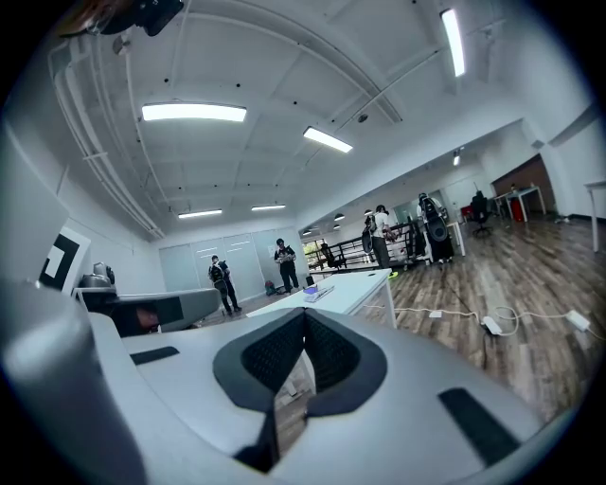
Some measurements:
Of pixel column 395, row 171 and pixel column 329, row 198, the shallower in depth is pixel column 395, row 171.
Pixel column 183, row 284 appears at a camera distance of 3.41 m.
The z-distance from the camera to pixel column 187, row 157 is 2.20 m.
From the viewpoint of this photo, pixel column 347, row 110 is 2.26 m away.
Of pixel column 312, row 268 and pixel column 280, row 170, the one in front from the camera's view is pixel column 280, row 170.
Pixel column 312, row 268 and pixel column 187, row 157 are 5.68 m apart.
